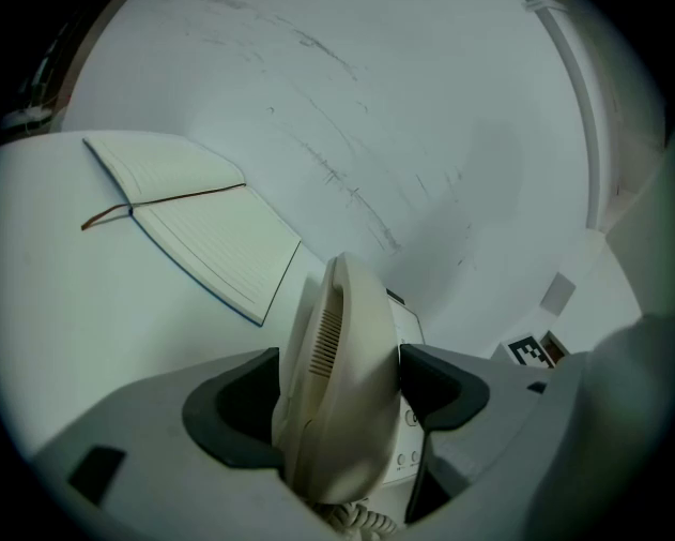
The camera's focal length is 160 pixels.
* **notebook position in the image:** 198,228
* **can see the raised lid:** No
